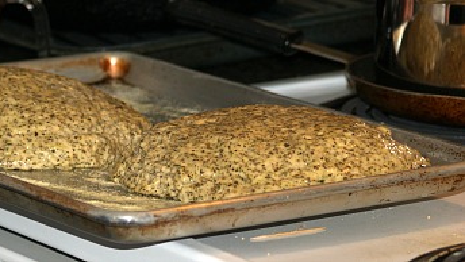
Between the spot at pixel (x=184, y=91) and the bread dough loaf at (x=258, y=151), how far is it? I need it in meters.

0.29

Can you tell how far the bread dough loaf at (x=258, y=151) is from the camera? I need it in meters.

1.52

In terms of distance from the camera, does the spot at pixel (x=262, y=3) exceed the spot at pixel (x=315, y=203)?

Yes.

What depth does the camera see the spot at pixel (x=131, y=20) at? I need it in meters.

2.07

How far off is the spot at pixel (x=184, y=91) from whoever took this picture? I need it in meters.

1.80

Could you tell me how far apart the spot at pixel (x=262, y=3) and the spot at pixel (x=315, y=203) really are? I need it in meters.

0.79

